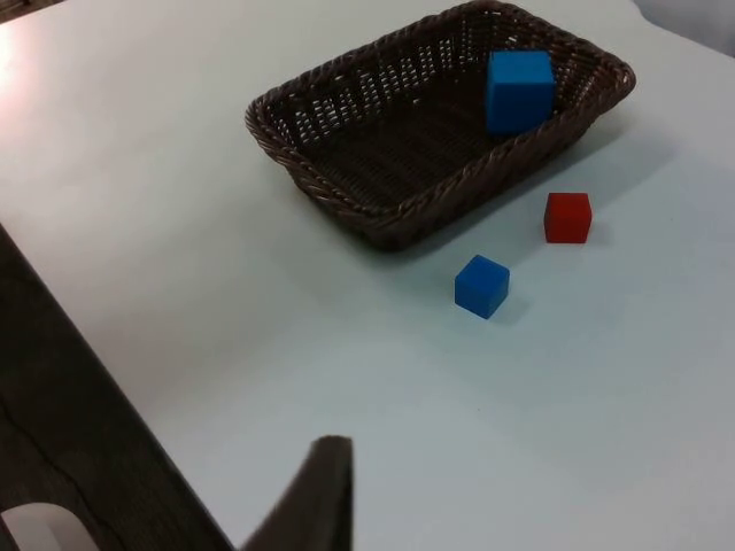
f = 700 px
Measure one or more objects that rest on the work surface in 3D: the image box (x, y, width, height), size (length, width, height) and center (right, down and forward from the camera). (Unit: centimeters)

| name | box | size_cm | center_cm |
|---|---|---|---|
| small blue cube | [455, 255, 55, 64] | [3.2, 3.2, 2.7] | [8.2, 1.2, 49.9] |
| small red cube | [544, 193, 49, 50] | [3.1, 2.6, 2.8] | [15.4, -4.3, 54.7] |

